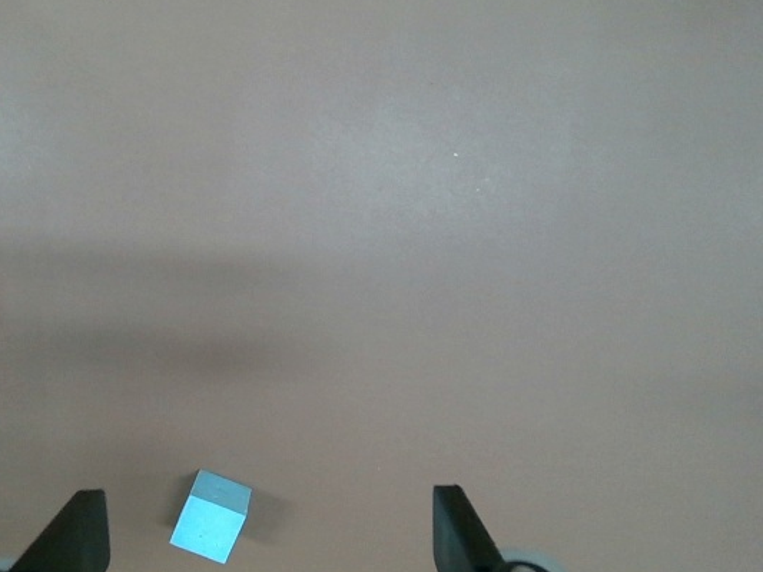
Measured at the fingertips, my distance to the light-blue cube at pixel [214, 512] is 43.4 cm.
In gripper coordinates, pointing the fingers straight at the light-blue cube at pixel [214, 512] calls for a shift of 8.1 cm to the left and 20.7 cm down.
